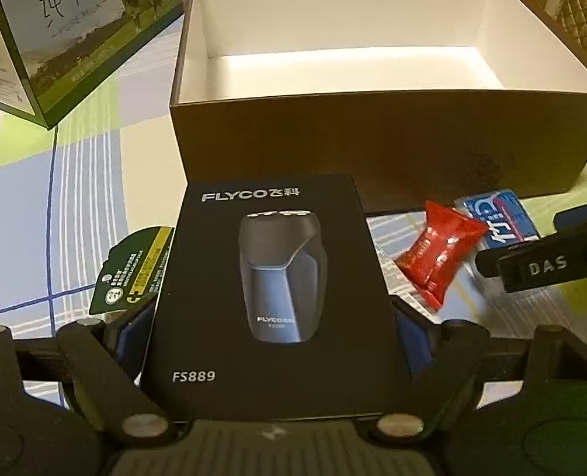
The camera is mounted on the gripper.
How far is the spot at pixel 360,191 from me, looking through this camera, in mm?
The camera is 319 millimetres from the spot at pixel 360,191.
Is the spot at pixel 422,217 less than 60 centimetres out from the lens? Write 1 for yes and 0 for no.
1
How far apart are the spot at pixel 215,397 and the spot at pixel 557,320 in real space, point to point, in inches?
It's about 11.6 inches.
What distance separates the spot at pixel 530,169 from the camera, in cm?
The spot at pixel 530,169 sits about 32.6 centimetres away.
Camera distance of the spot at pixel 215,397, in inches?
3.9 inches from the camera.
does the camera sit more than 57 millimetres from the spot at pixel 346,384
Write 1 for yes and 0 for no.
1
